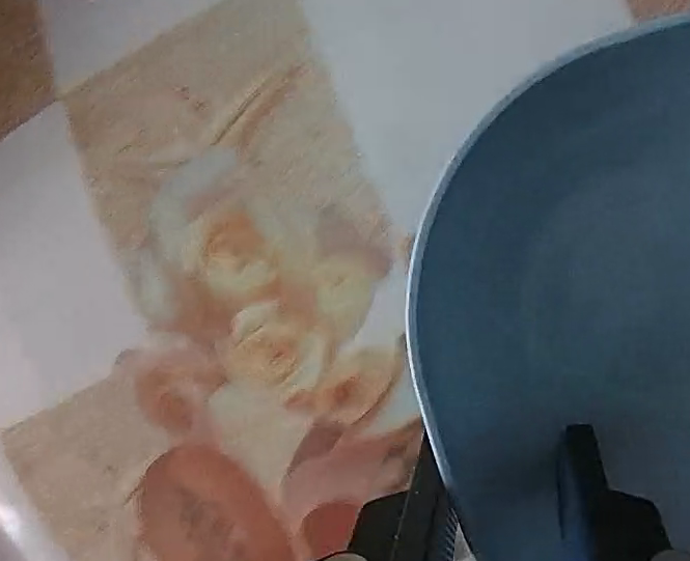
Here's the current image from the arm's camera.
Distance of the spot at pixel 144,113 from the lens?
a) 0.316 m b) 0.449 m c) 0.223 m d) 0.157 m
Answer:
d) 0.157 m
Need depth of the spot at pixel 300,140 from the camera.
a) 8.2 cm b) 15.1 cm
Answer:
b) 15.1 cm
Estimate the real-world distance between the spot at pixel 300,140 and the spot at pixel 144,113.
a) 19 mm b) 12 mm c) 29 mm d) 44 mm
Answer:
d) 44 mm
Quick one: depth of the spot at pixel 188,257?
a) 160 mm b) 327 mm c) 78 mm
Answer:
a) 160 mm
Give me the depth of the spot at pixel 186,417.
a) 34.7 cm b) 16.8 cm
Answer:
b) 16.8 cm
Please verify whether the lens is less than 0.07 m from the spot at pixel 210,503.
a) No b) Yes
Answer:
a) No
